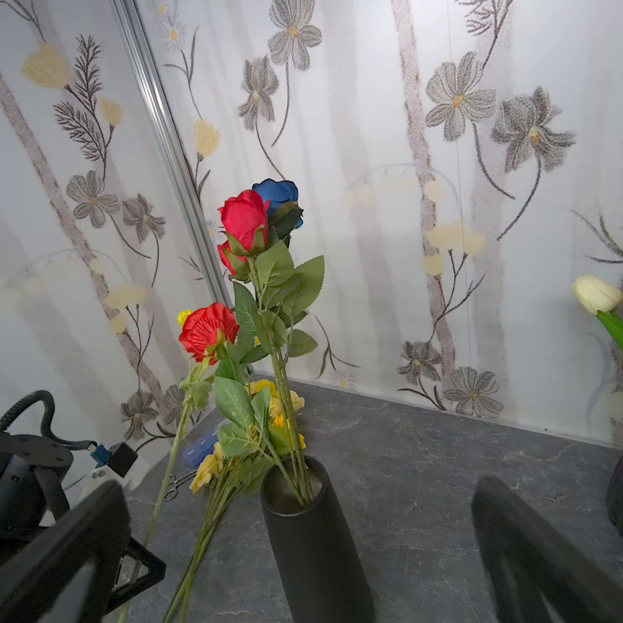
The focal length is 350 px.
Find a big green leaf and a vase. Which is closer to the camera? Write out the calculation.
Big green leaf: pixel (229, 390), depth ≈ 39.6 cm
Vase: pixel (325, 587), depth ≈ 35.0 cm
Compare the depths: 35.0 < 39.6
Closer: vase
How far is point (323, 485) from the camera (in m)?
0.36
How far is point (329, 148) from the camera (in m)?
0.63
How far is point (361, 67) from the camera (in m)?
0.55
